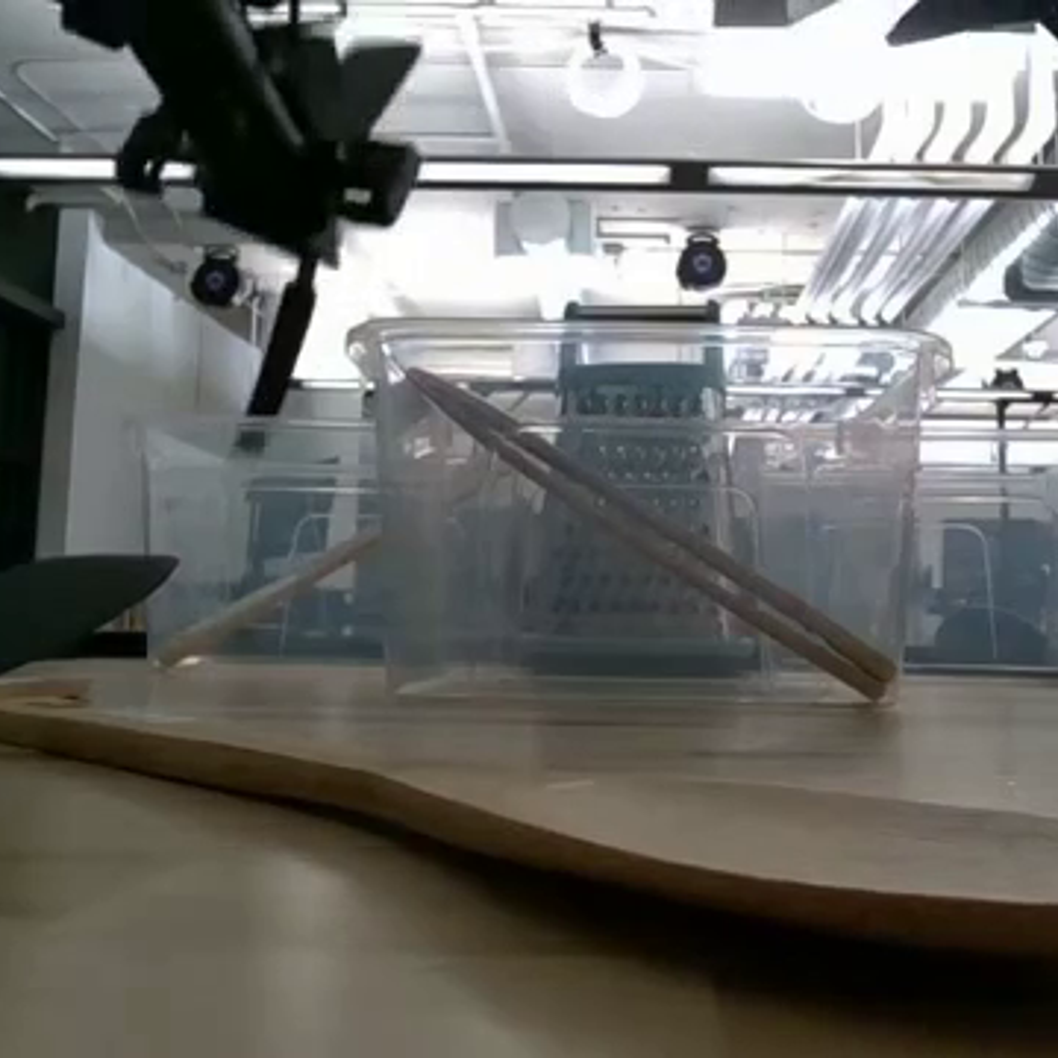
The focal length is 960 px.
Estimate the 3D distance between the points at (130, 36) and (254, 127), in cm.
7.0
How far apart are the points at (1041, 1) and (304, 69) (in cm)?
39.4
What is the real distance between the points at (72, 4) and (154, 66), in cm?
4.2
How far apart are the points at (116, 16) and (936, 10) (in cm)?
38.8
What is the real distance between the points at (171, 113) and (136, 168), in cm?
7.6
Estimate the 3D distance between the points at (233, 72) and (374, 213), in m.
0.094
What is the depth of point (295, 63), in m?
0.543
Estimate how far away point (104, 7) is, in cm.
43.5
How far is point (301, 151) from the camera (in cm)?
55.3
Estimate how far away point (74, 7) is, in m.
0.442
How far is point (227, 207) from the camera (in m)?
0.579
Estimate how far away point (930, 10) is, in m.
0.474
